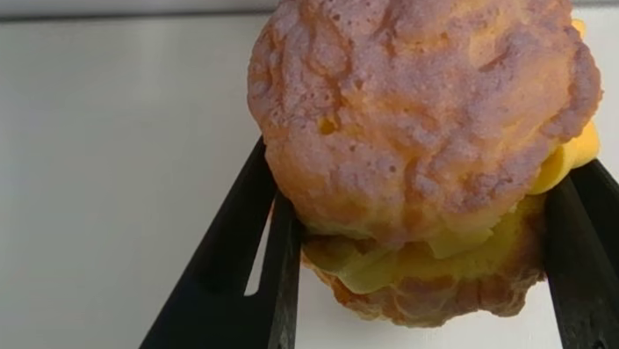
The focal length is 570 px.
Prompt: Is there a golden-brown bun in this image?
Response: Yes.

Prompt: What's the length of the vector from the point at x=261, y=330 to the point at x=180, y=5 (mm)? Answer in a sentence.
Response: A straight line from the point at x=261, y=330 to the point at x=180, y=5 would be 134 millimeters long.

